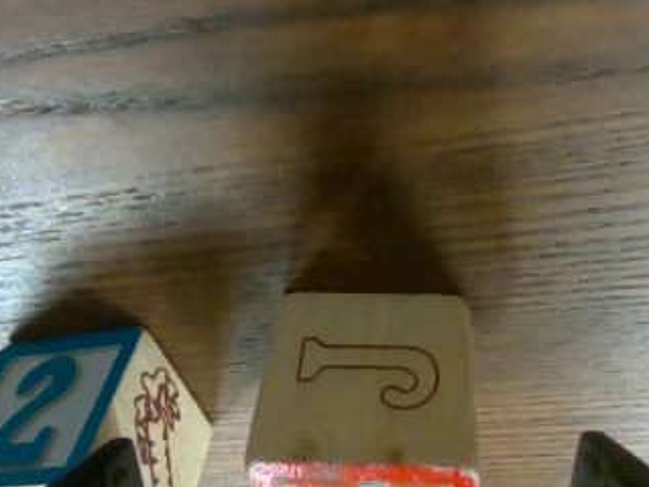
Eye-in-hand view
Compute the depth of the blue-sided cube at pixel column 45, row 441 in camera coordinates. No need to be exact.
about 4in

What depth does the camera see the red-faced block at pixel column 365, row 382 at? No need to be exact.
about 4in

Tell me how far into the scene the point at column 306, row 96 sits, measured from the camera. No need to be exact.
about 3in

